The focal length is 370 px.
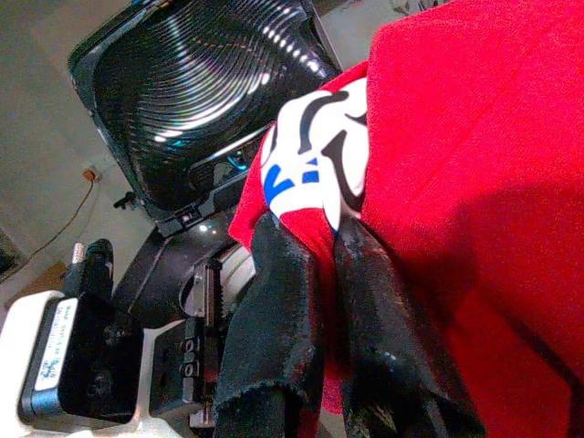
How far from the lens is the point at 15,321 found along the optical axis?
0.13 m

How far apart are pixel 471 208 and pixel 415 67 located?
0.04 meters

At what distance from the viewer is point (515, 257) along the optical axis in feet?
0.25

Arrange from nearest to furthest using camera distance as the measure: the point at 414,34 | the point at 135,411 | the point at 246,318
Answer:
the point at 246,318 < the point at 414,34 < the point at 135,411

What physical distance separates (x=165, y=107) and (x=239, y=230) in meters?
0.64

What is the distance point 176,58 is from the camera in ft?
2.19

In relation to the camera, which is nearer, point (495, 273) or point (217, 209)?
point (495, 273)

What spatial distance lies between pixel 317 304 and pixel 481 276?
0.04 meters

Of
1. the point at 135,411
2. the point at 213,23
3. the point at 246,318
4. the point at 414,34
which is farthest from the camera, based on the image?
the point at 213,23

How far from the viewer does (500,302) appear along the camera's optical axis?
0.08 m

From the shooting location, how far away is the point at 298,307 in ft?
0.20

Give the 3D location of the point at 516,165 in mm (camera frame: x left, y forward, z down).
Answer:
(-46, 75, -10)

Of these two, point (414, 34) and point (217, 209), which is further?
point (217, 209)

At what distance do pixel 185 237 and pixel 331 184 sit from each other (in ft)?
2.41

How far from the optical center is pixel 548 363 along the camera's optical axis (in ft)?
0.26

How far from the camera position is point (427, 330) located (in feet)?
0.20

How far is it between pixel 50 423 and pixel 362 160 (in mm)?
124

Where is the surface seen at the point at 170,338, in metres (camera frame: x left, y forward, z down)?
(0.053, 0.162, 0.054)

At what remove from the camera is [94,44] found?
66.0cm

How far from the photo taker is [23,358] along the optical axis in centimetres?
12.0

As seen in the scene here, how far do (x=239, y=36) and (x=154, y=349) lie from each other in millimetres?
616

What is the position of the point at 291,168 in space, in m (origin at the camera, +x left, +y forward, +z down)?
(0.000, 0.091, -0.011)

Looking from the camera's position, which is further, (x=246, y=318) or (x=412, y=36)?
(x=412, y=36)
